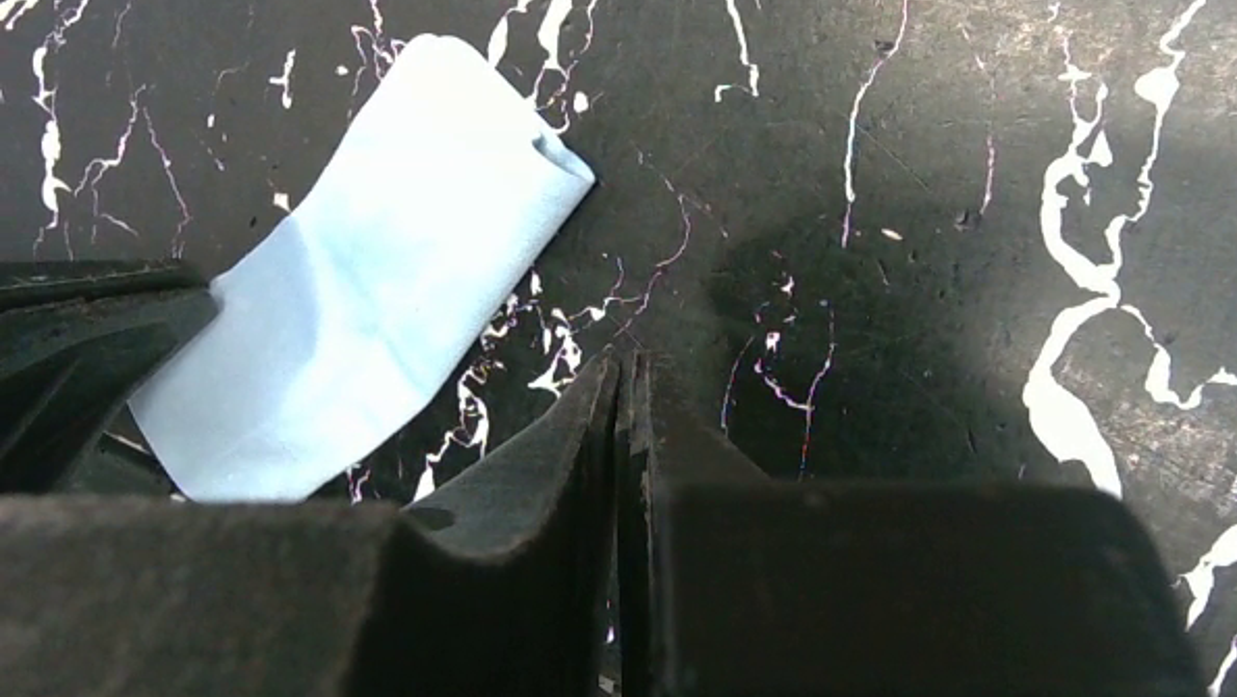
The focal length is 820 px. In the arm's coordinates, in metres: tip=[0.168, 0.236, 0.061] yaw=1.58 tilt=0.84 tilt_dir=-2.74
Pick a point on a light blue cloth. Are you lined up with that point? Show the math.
Light blue cloth: at (358, 306)
Where the gripper would land if lowered straight down: (707, 322)
Error right in the picture ≈ -0.100 m
Error up in the picture ≈ -0.002 m
Picture right, in the arm's axes = (cos(yaw), sin(yaw)) = (cos(1.58), sin(1.58)) = (-0.009, 1.000)
Picture up, in the arm's axes = (-sin(yaw), cos(yaw)) = (-1.000, -0.009)
Move = error right × picture right + error up × picture up = -0.100 × (-0.009, 1.000) + (-0.002) × (-1.000, -0.009) = (0.003, -0.100) m
Goal = tip + move = (0.168, 0.236) + (0.003, -0.100) = (0.171, 0.136) m
Distance to move = √(0.003² + (-0.100)²) = 0.100 m
Lined up (within 0.02 m)? 0.100 ≥ 0.02, so no
